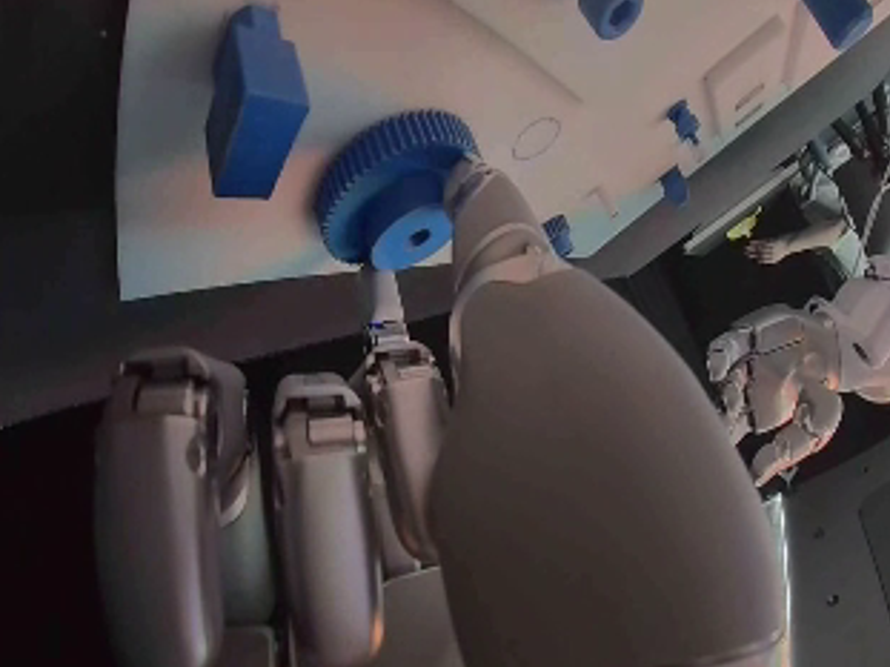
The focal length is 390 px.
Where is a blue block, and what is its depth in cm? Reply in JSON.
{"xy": [253, 95], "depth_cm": 5.0}
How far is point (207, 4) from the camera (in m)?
0.05
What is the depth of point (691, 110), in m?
0.20
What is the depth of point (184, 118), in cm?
6.9
